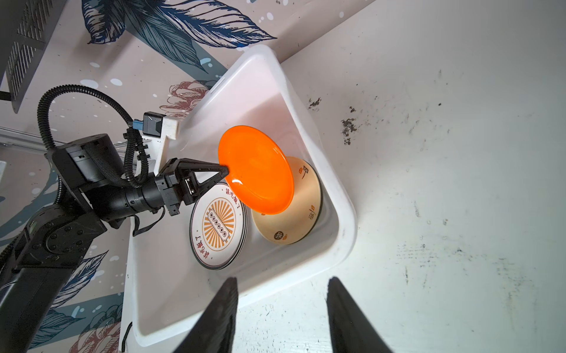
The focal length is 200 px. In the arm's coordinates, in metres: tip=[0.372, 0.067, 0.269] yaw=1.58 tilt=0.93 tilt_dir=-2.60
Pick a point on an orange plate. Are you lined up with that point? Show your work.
Orange plate: pixel (260, 177)
Where the gripper would land if it went straight down: (376, 252)
Offset right in the picture ≈ -0.153 m
Offset up in the picture ≈ 0.114 m
Picture right, in the arm's axes = (cos(yaw), sin(yaw)) = (cos(1.58), sin(1.58)) = (-0.009, 1.000)
Picture up, in the arm's axes = (-sin(yaw), cos(yaw)) = (-1.000, -0.009)
Move = offset right · picture right + offset up · picture up = -0.153 · (-0.009, 1.000) + 0.114 · (-1.000, -0.009) = (-0.113, -0.154) m
Target = tip + move = (0.372, 0.067) + (-0.113, -0.154) = (0.259, -0.087) m
Distance to move = √((-0.113)² + (-0.154)²) = 0.191 m
Lined up (within 0.02 m)? 0.191 ≥ 0.02, so no
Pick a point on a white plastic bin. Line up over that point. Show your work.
White plastic bin: pixel (252, 97)
Where the gripper would land if it went straight down: (376, 252)
Offset right in the picture ≈ -0.158 m
Offset up in the picture ≈ 0.252 m
Picture right, in the arm's axes = (cos(yaw), sin(yaw)) = (cos(1.58), sin(1.58)) = (-0.009, 1.000)
Picture up, in the arm's axes = (-sin(yaw), cos(yaw)) = (-1.000, -0.009)
Move = offset right · picture right + offset up · picture up = -0.158 · (-0.009, 1.000) + 0.252 · (-1.000, -0.009) = (-0.251, -0.160) m
Target = tip + move = (0.372, 0.067) + (-0.251, -0.160) = (0.121, -0.093) m
Distance to move = √((-0.251)² + (-0.160)²) = 0.298 m
Lined up before the move (within 0.02 m)? 0.298 ≥ 0.02, so no
